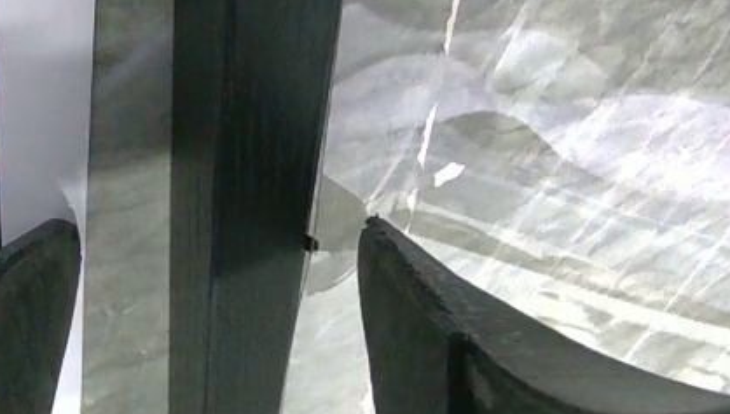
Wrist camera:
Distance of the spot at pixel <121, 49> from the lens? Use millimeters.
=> approximately 126mm
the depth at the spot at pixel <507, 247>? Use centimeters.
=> approximately 22.4cm
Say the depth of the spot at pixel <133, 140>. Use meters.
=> approximately 0.140m
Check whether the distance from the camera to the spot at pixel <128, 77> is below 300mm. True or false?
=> true
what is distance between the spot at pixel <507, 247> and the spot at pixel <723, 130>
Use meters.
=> approximately 0.076m
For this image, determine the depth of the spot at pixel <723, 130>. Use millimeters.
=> approximately 241mm
